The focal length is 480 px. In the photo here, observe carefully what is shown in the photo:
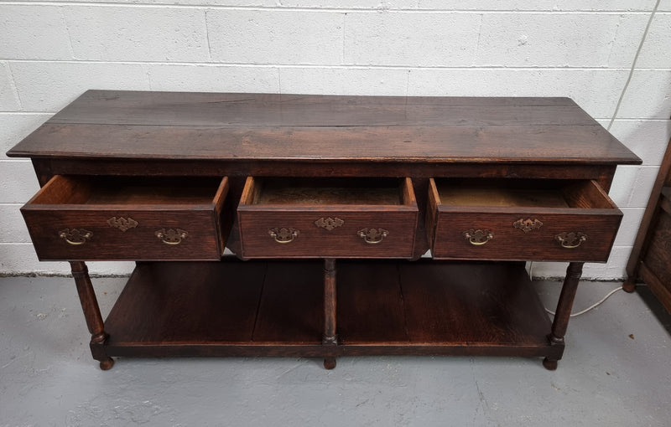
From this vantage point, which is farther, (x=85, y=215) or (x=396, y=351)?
(x=396, y=351)

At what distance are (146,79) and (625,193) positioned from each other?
1.86 meters

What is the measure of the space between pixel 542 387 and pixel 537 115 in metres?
0.87

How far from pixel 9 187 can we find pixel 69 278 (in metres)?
0.43

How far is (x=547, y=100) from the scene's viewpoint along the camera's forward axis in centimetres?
169

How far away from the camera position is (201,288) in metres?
1.82

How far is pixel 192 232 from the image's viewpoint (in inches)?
48.8

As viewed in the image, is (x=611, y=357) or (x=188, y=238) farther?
(x=611, y=357)

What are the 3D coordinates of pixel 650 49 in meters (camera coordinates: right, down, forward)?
(1.07, -0.56, 1.65)

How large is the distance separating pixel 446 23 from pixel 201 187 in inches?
38.4

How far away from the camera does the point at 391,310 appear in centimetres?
172

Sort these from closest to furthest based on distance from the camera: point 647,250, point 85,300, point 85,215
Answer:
point 85,215 → point 85,300 → point 647,250

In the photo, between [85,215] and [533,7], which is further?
[533,7]

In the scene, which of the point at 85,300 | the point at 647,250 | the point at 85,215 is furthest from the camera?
the point at 647,250

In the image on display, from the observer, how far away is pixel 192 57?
166 cm

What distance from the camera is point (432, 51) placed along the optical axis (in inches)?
65.5

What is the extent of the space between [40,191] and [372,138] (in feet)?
2.93

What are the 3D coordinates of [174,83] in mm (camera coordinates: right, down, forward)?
(-568, -459, 1706)

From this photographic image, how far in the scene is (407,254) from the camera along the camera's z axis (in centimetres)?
129

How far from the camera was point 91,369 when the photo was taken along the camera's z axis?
1611 mm

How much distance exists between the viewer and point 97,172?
1.32 metres

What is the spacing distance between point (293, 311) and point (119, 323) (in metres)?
0.59

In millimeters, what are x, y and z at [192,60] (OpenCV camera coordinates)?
(-493, -527, 1669)
